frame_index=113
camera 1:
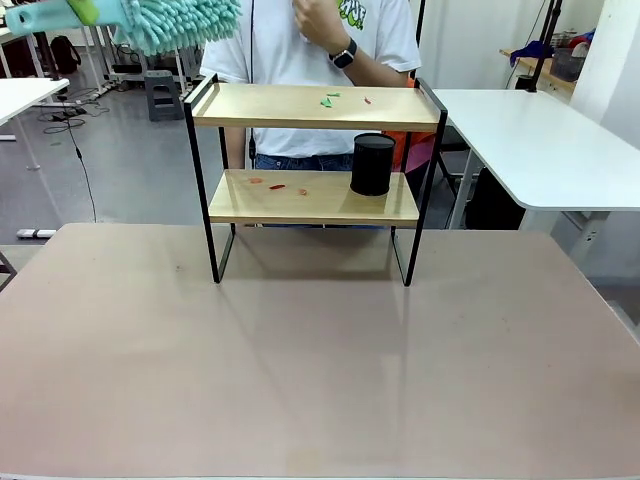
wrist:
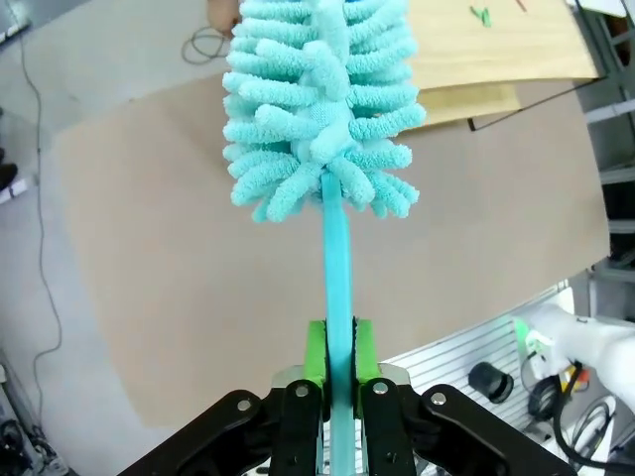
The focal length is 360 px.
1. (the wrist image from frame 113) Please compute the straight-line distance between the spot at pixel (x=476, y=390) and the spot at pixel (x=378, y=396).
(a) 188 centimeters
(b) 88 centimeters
b
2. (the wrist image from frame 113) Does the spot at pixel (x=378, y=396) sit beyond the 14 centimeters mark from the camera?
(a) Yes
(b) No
b
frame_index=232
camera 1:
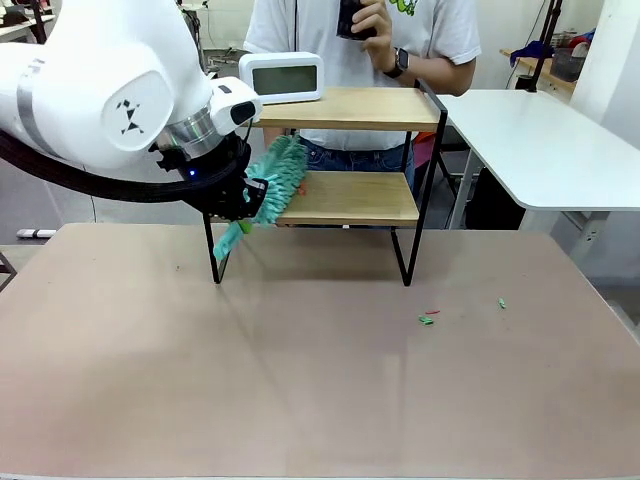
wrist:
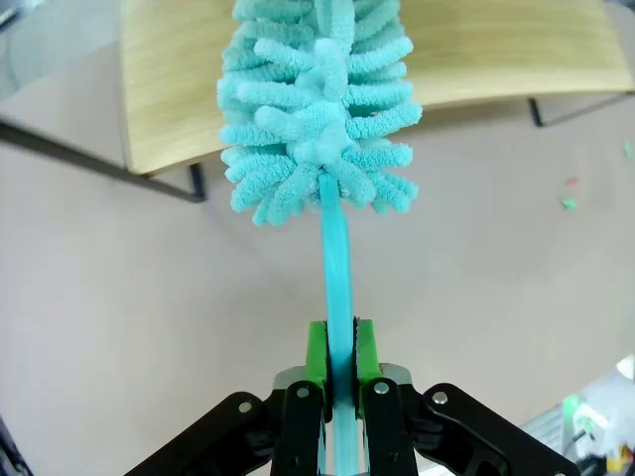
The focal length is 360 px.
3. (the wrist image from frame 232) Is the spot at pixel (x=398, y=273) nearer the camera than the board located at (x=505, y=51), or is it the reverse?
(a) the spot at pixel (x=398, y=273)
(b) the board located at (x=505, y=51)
b
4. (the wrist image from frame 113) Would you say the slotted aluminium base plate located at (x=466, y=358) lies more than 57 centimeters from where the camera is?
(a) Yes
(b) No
a
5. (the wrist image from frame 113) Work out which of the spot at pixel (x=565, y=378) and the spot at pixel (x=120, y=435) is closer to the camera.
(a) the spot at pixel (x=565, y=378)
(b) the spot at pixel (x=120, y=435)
a
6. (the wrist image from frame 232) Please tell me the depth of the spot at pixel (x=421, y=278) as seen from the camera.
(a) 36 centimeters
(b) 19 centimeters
a
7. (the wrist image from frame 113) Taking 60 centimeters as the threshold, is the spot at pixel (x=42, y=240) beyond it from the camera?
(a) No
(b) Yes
b
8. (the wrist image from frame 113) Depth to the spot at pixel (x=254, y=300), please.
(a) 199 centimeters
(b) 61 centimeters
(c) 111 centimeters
b
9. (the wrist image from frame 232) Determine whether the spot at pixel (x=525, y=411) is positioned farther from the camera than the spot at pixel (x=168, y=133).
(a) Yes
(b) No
a
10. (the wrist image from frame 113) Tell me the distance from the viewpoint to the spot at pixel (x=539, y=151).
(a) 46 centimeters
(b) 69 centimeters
b
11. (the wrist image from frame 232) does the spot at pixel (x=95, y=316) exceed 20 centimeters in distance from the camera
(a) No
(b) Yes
b
